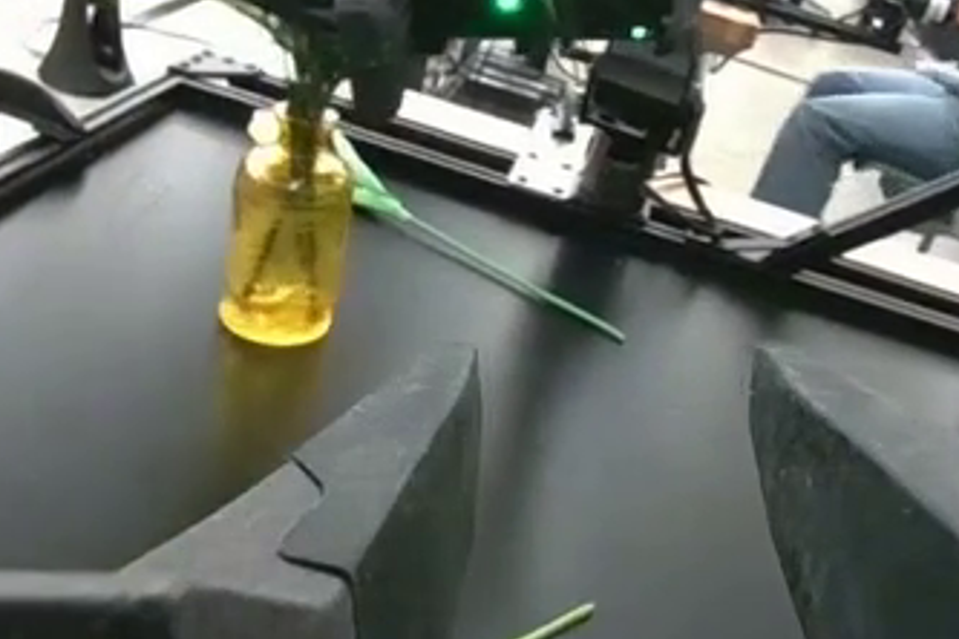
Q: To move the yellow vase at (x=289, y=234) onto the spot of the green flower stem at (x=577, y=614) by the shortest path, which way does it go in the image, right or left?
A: right
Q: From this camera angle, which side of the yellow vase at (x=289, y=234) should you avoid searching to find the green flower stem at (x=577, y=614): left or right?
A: left
